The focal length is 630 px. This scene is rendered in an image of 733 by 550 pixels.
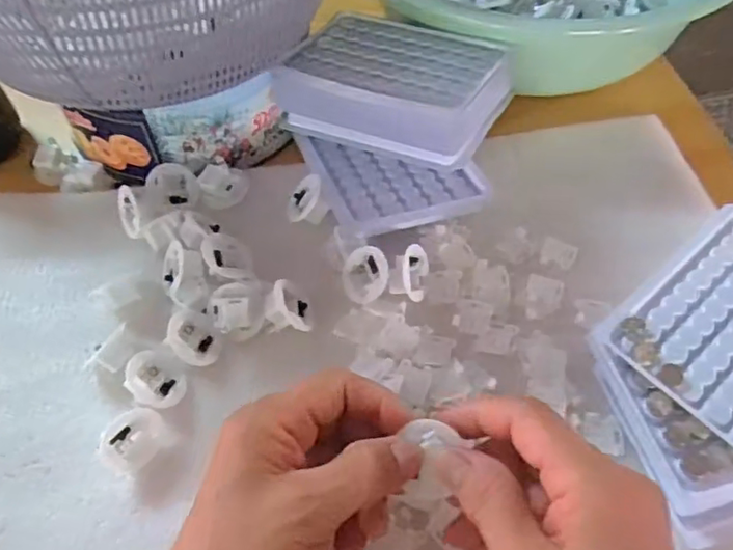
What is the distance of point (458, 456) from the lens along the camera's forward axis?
9.84 inches

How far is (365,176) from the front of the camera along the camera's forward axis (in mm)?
399

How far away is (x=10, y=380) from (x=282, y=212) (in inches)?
7.15

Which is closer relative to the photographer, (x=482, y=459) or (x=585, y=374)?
(x=482, y=459)

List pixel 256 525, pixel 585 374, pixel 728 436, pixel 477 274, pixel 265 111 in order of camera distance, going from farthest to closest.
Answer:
pixel 265 111
pixel 477 274
pixel 585 374
pixel 728 436
pixel 256 525

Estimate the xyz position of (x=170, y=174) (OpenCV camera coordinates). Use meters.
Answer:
(-0.127, -0.065, 0.407)

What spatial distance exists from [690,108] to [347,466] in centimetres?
39.2

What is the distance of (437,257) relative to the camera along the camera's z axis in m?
0.379

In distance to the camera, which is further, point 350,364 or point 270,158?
point 270,158

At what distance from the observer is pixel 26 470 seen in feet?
1.039

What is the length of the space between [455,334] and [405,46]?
0.193 meters

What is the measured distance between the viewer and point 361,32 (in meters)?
0.425

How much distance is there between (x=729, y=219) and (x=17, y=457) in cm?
40.6

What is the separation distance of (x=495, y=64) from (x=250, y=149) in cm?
17.1

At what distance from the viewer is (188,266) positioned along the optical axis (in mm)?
364

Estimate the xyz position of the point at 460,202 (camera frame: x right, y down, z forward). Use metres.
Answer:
(0.057, -0.044, 0.381)

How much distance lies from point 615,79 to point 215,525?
1.420 feet

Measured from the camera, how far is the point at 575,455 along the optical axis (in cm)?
22.4

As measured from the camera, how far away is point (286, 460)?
242mm

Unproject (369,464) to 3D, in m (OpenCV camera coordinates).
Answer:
(0.001, 0.072, 0.239)

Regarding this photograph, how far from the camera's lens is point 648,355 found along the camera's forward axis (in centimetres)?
30.9

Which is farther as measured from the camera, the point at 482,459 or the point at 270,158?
the point at 270,158

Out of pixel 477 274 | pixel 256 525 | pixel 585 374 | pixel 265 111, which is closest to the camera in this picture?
pixel 256 525
